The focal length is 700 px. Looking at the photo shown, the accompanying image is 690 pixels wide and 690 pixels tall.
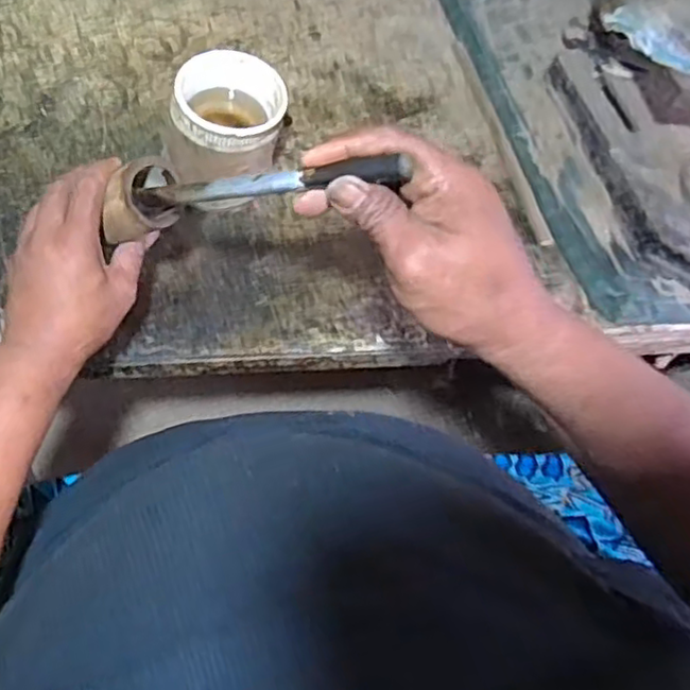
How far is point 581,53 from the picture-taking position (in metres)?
0.79

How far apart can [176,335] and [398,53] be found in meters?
0.43

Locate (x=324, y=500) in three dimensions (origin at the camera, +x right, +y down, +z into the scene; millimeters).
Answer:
(-17, 72, 394)

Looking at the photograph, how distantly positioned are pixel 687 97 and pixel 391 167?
0.43m

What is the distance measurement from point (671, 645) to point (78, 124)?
0.58m

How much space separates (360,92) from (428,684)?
58.4cm

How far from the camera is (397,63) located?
0.79 meters

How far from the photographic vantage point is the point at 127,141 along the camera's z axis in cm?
65.1

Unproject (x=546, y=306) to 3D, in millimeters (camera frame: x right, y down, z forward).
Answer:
(89, -25, 375)

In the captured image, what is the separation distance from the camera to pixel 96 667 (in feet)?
1.06

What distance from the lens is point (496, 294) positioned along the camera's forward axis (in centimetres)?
35.9

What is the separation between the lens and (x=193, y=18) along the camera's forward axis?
2.415ft

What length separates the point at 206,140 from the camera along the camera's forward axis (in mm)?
567

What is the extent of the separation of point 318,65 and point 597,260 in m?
0.33

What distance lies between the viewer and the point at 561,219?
733mm

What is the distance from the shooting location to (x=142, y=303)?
59.8 cm

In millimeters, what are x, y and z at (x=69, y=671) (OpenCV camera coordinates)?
(-124, 137, 327)

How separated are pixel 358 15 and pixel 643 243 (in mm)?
385
